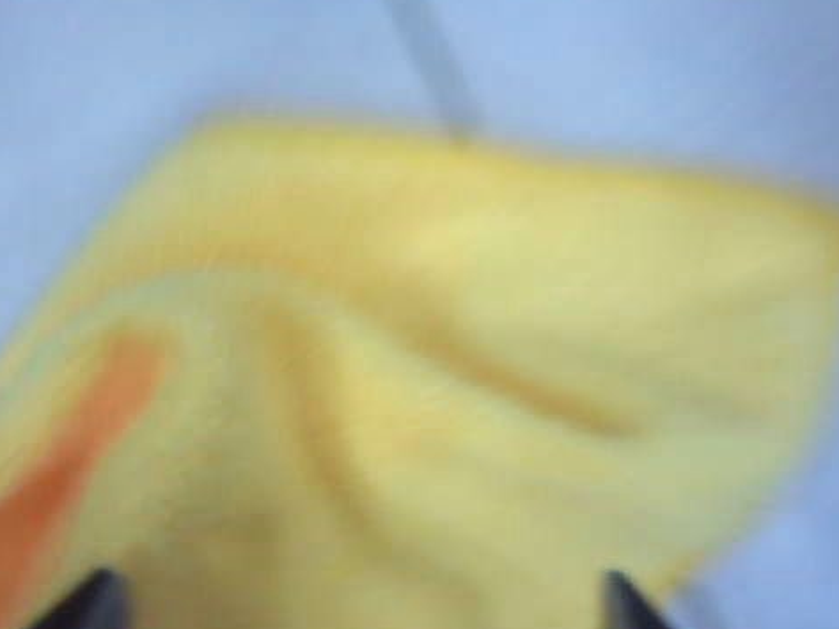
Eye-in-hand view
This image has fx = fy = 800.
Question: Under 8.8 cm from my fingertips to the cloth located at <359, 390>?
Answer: yes

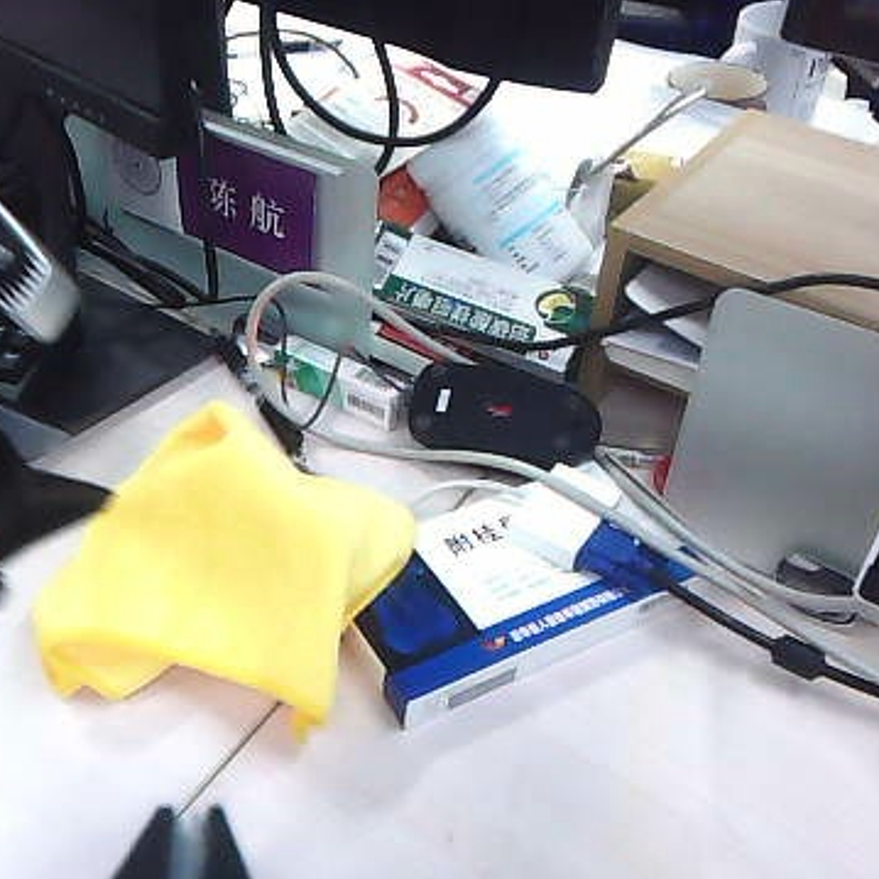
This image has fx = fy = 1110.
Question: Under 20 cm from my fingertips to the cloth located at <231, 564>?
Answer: no

